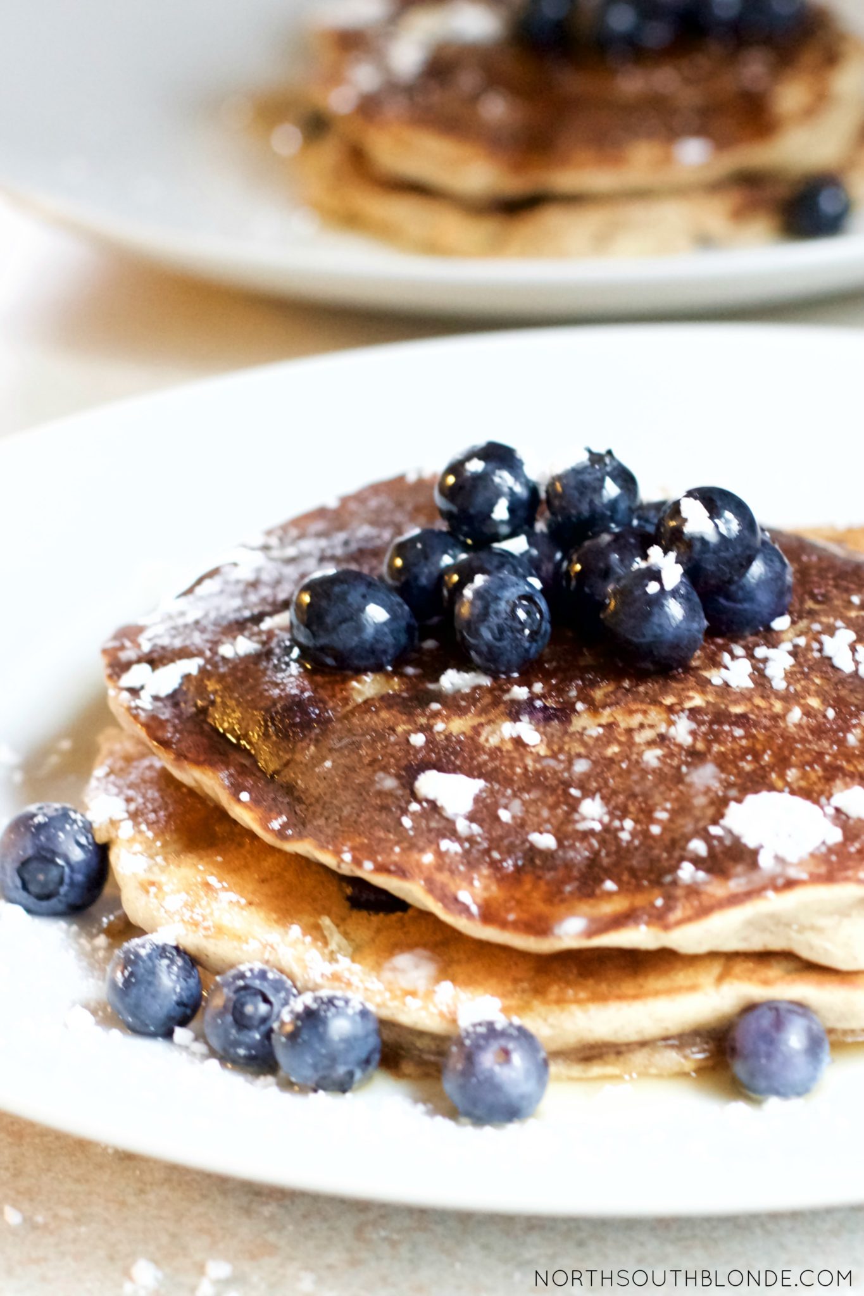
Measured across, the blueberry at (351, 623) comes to 1.5cm.
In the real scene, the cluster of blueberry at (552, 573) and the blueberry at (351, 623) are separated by 2.8cm, point to point.
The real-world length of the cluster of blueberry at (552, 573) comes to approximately 5.8cm.
